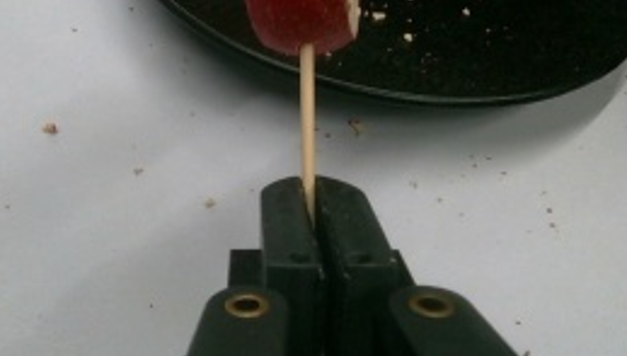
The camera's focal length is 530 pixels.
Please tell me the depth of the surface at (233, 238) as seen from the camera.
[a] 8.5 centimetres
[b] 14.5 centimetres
b
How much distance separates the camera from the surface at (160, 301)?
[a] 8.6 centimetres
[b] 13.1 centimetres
b
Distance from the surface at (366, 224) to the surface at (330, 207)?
0.8 centimetres
